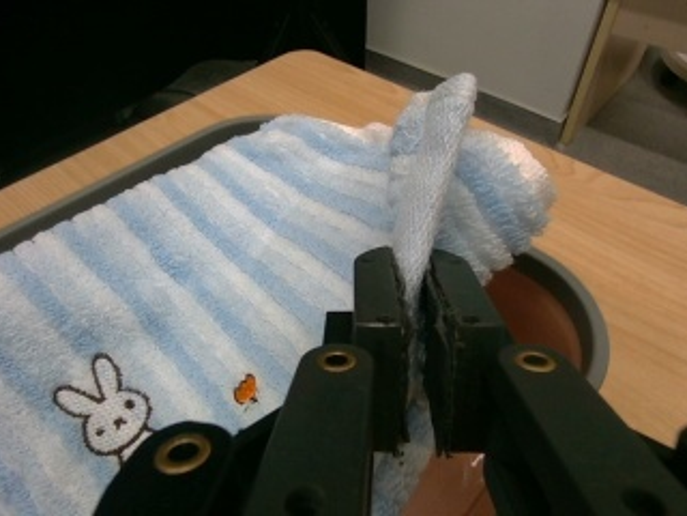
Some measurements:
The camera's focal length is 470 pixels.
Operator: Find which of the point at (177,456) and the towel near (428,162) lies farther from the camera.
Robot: The farther one is the towel near (428,162).
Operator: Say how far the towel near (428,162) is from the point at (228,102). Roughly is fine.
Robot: It's about 336 mm.
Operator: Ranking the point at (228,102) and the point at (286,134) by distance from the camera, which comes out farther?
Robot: The point at (228,102), I'd say.
